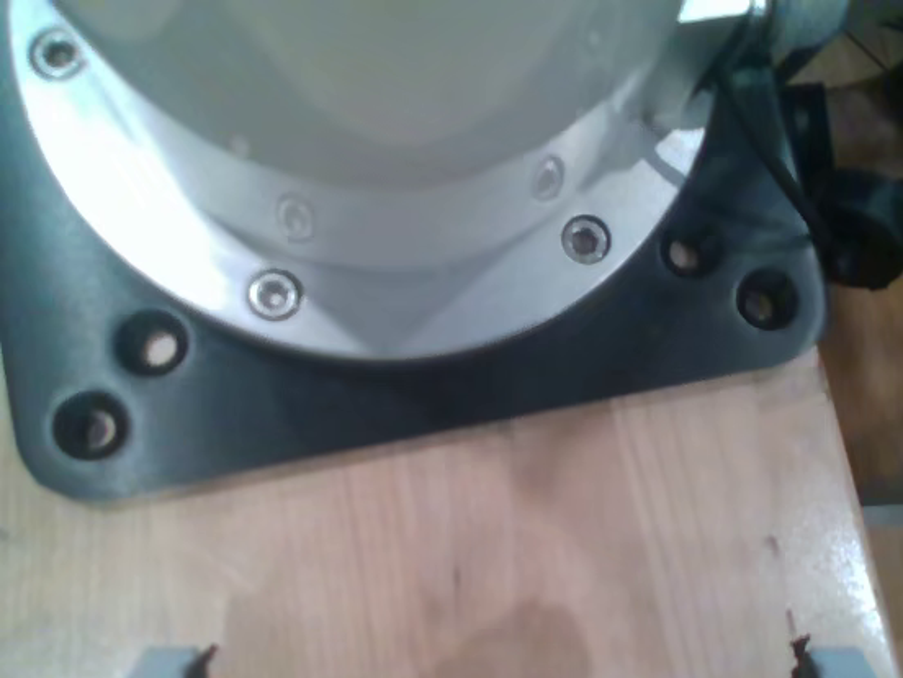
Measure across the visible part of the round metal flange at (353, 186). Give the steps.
Real span ≈ 10.2 cm
Edge pixels: (54, 174), (674, 199)
Apparent span = √((674 - 54)² + (199 - 174)²) = 621 px
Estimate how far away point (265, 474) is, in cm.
17.9
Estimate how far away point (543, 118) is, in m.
0.091
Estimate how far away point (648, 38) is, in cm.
8.6
